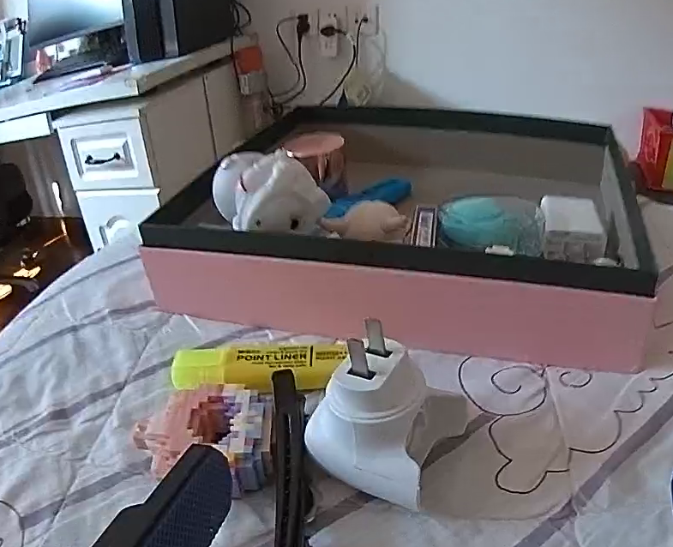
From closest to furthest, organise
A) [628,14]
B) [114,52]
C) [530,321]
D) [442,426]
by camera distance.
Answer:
[442,426]
[530,321]
[628,14]
[114,52]

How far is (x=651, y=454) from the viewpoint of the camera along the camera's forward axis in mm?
187

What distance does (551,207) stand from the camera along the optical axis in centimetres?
32.9

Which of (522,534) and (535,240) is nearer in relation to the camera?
(522,534)

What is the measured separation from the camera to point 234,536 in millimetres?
186

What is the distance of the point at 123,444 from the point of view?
0.231 m

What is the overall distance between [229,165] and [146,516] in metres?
0.238

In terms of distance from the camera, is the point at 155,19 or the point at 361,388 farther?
the point at 155,19

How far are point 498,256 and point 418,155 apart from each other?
0.249 meters

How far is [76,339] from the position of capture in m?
0.303

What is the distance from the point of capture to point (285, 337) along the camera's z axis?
29.1cm

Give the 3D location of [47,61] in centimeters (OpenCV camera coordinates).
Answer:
(-114.1, -79.7, 168.7)

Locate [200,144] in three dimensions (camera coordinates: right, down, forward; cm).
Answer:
(-35.8, -32.7, 130.3)

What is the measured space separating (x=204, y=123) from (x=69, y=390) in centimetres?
114.4

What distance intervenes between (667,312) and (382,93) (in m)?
1.290

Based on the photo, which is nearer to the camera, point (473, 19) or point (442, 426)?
point (442, 426)

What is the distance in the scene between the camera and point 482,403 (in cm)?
23.0

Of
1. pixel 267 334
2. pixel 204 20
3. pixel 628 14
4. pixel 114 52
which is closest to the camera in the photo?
pixel 267 334

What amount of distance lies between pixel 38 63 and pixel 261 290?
1.997 meters

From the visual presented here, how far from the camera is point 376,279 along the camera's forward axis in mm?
255

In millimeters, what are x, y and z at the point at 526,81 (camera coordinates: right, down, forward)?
(487, -523, 1281)

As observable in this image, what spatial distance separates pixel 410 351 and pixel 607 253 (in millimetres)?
154

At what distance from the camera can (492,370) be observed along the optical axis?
0.813 feet
